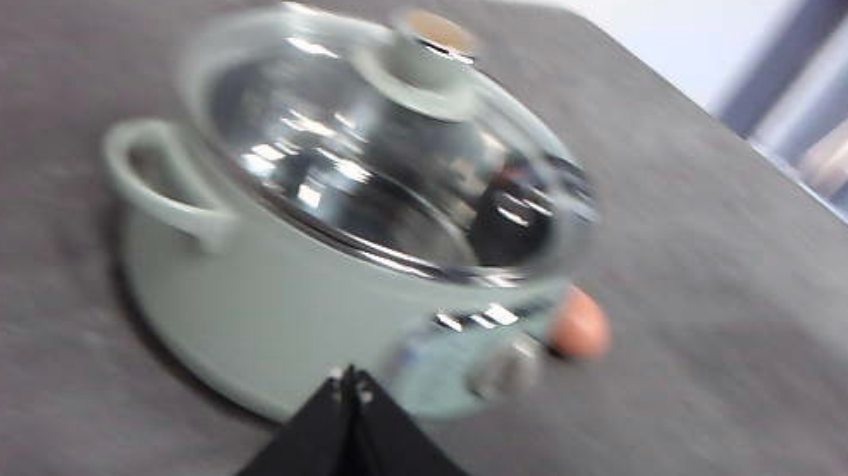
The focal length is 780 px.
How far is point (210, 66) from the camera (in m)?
0.395
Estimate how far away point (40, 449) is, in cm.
36.4
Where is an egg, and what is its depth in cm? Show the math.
Position in the image: (580, 334)
Edge pixels: (572, 355), (594, 303)
Size in the image = √((594 - 572)² + (355 - 303)²) = 56 px
Physical size ≈ 4.0 cm
Distance from the camera = focal length · physical size / size in the image = 780 · 4.0 / 56 = 55.7 cm
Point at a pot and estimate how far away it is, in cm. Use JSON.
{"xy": [389, 274], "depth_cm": 32.8}
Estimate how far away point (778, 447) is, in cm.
54.8
